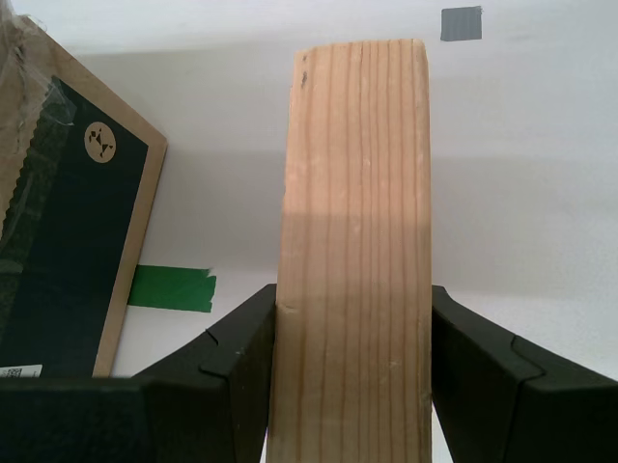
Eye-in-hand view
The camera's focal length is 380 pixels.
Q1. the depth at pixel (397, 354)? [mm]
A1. Pixel (397, 354) sits about 80 millimetres away.

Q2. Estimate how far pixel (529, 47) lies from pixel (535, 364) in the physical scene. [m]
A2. Approximately 0.232 metres.

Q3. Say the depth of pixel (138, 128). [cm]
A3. Close to 22.2 centimetres.

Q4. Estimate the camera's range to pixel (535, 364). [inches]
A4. Roughly 2.4 inches from the viewpoint.

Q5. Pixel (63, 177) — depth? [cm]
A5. Close to 17.6 centimetres.

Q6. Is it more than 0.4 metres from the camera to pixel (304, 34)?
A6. No.

